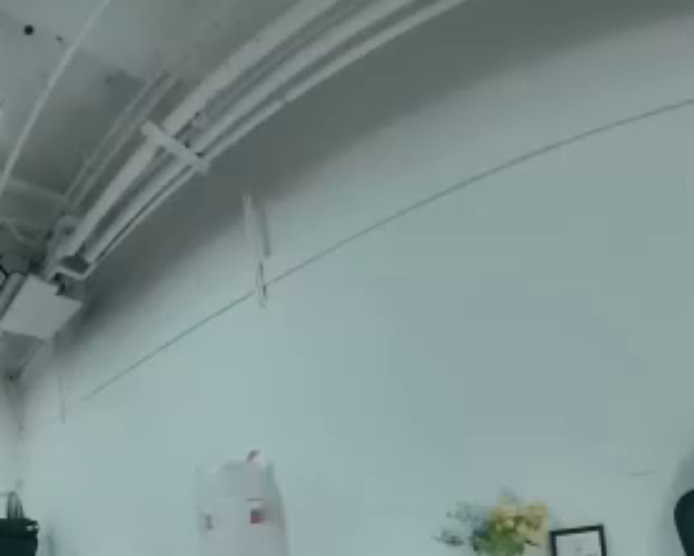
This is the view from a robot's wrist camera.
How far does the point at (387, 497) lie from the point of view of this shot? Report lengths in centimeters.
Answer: 114.6
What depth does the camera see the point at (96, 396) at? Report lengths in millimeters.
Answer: 2472
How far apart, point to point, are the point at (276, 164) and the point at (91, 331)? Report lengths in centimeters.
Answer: 219.0
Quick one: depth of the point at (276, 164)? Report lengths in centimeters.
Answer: 216.0
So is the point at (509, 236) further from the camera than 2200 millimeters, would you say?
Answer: nope
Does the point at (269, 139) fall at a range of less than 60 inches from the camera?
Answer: nope
